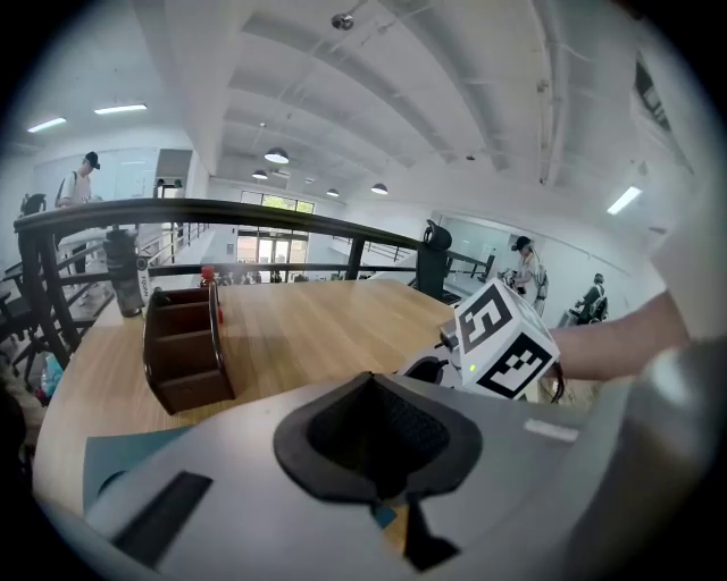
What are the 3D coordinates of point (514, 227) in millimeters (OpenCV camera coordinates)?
(3753, -1533, 3404)

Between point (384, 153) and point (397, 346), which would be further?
point (384, 153)

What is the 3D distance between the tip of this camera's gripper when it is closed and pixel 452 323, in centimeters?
11.1

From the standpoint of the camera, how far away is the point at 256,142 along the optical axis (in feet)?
12.913

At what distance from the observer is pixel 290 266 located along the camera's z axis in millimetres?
744

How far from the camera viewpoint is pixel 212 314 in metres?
0.188

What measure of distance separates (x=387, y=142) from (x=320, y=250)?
16.089ft

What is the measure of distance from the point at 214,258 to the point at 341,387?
7881 millimetres

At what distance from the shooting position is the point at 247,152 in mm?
4337

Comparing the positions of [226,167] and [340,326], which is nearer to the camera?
[340,326]

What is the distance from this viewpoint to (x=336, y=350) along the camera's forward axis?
0.351m

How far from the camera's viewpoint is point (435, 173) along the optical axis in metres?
4.604

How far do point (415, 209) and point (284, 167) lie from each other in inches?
195.30

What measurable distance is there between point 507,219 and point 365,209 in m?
5.147

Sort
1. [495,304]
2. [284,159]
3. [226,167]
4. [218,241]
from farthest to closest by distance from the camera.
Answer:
[218,241]
[226,167]
[284,159]
[495,304]

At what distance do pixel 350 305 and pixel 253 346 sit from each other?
32.6cm

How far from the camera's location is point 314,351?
1.085ft

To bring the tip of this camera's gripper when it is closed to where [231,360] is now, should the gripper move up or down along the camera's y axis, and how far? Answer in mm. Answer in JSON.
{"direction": "down", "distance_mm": 75}

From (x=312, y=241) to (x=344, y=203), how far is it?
7.480 ft

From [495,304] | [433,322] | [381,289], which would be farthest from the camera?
[381,289]

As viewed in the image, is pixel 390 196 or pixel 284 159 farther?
pixel 390 196

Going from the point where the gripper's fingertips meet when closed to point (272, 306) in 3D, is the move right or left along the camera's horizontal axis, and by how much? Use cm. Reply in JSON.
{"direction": "left", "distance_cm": 26.5}

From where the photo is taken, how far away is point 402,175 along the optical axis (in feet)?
17.803

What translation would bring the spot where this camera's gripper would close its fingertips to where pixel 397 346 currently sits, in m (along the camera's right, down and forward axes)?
(0.071, 0.093, 0.302)

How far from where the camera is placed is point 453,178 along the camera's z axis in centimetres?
427.3

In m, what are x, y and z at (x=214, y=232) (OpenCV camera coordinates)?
(-5.757, -2.139, 5.125)

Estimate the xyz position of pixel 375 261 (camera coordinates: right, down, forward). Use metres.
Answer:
(0.387, -1.014, 6.485)
